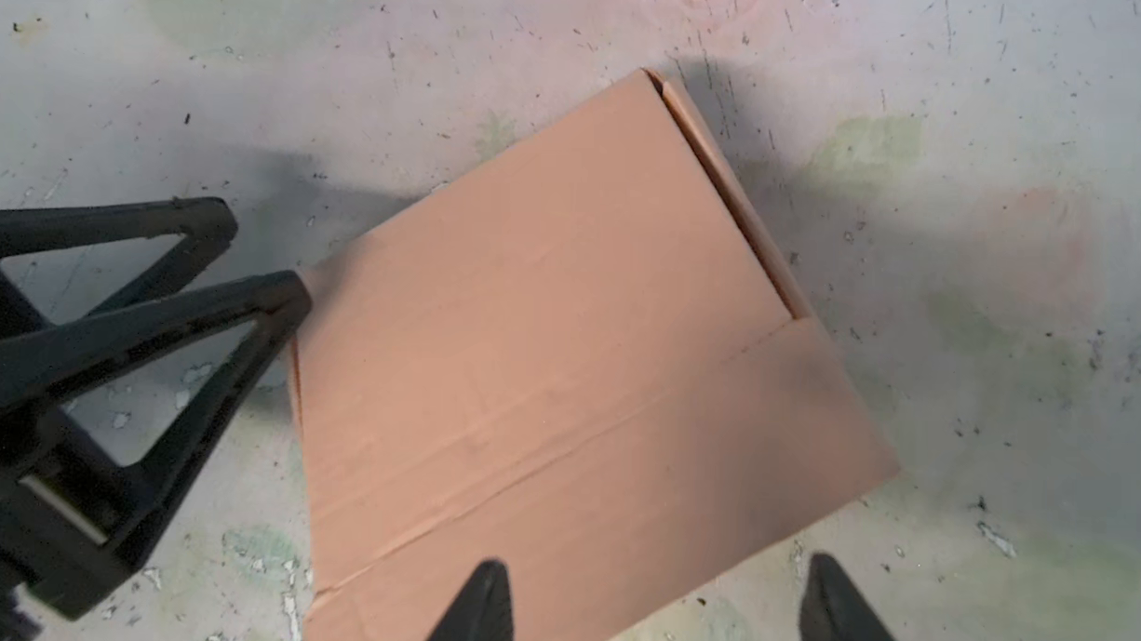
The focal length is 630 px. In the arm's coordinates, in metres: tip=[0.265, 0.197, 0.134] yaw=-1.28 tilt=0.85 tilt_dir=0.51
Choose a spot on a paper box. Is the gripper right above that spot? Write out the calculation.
Paper box: at (577, 400)
Where the gripper would land: (696, 551)
Error right in the image ≈ -0.031 m
Error up in the image ≈ 0.032 m
Image right, in the arm's axes = (cos(yaw), sin(yaw)) = (cos(-1.28), sin(-1.28)) = (0.287, -0.958)
Image up, in the arm's axes = (-sin(yaw), cos(yaw)) = (0.958, 0.287)
Move = error right · image right + error up · image up = -0.031 · (0.287, -0.958) + 0.032 · (0.958, 0.287) = (0.022, 0.039) m
Goal = tip + move = (0.265, 0.197) + (0.022, 0.039) = (0.287, 0.236) m
Distance to move = √(0.022² + 0.039²) = 0.045 m
Lined up (within 0.02 m)? 0.045 ≥ 0.02, so no
